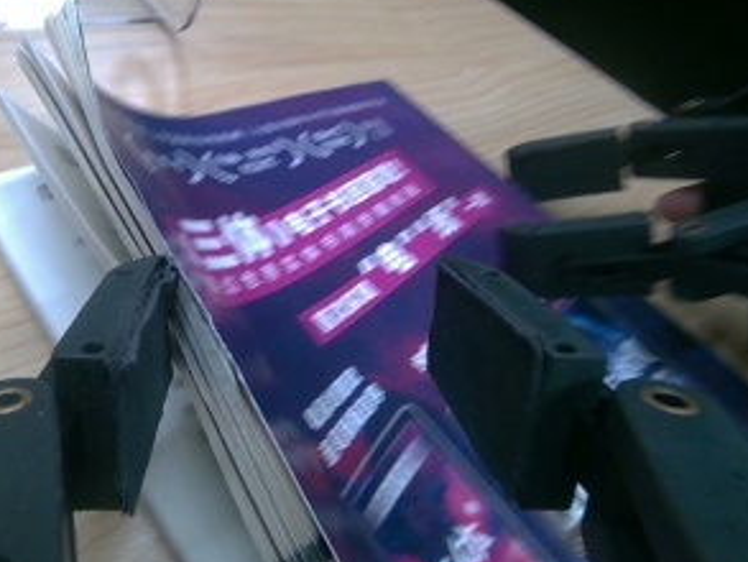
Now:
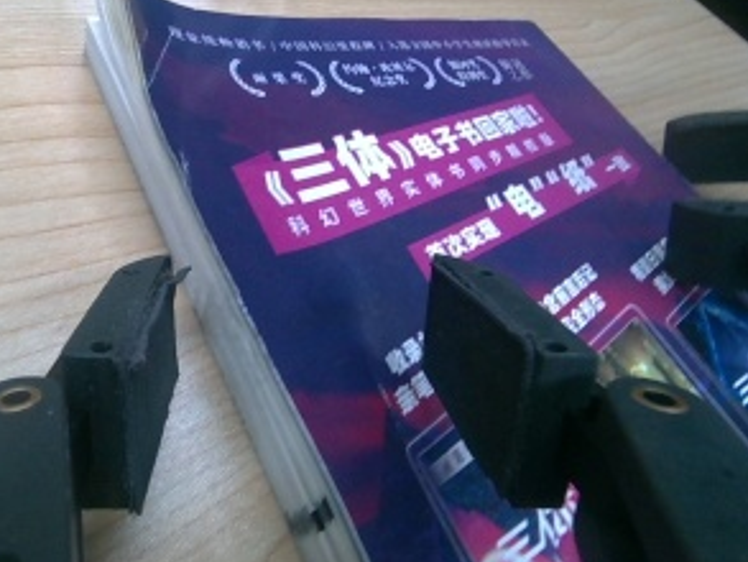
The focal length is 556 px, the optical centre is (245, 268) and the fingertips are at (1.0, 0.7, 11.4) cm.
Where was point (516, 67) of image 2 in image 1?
[378, 125]
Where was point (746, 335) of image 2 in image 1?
[603, 339]
